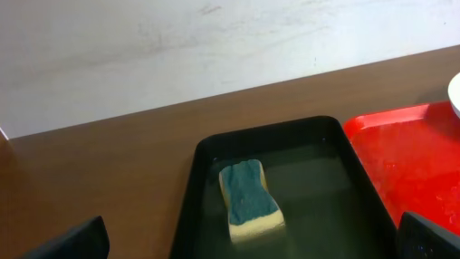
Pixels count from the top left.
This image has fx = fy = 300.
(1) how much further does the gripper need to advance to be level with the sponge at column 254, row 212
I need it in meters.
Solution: approximately 0.148 m
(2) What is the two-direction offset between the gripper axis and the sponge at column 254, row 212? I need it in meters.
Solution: right 0.001 m, then down 0.128 m
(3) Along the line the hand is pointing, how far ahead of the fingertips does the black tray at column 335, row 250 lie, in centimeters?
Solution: approximately 11.6 cm
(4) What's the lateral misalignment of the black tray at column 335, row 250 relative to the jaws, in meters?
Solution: right 0.074 m
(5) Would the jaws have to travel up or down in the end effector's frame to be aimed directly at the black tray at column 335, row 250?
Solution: down
